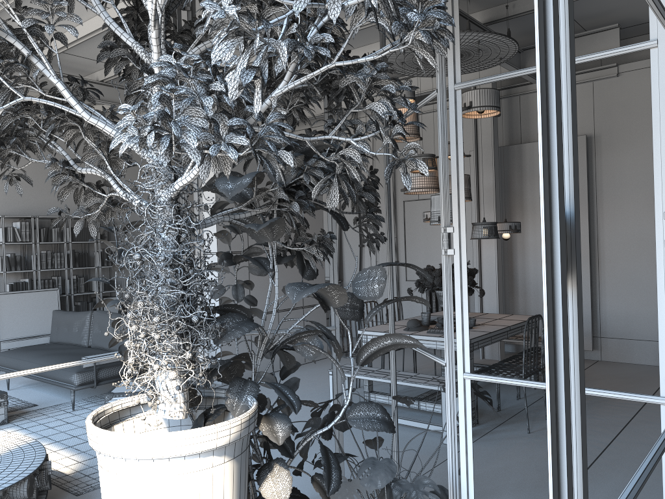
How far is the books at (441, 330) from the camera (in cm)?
550.5
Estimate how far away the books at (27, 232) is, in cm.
896.7
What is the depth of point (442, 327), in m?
5.82
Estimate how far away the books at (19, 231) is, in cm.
889.5
